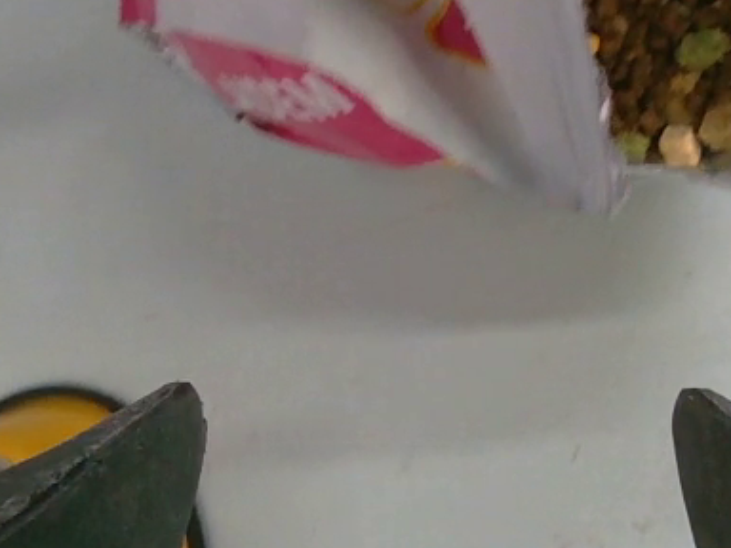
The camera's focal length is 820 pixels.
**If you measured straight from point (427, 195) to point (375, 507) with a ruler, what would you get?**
~142 mm

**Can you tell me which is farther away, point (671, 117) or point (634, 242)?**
point (634, 242)

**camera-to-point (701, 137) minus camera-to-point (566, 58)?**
~124 mm

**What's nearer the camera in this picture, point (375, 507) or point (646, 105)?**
point (646, 105)

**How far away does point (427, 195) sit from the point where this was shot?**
~375 mm

